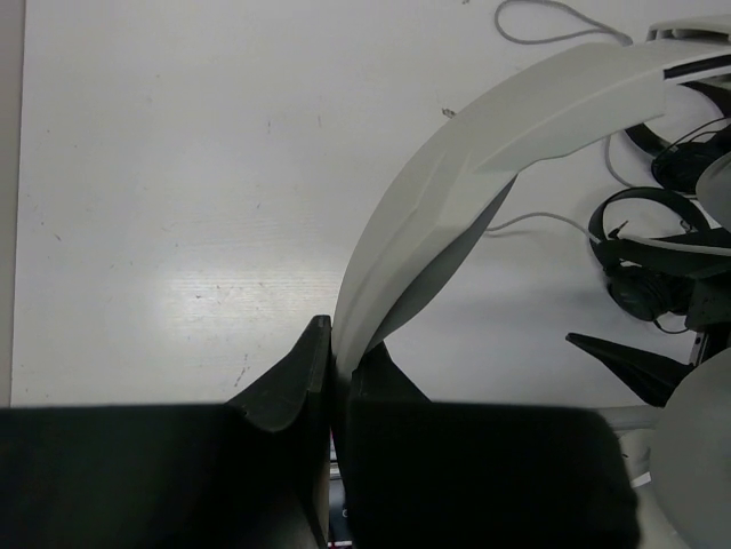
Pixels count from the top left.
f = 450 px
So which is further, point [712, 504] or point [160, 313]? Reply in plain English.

Point [160, 313].

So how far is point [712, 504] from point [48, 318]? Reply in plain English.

61.7 cm

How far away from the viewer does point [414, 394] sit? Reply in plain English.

About 8.5 cm from the camera.

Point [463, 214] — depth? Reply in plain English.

Close to 8.2 cm.

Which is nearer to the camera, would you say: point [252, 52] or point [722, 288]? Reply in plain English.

That's point [722, 288].

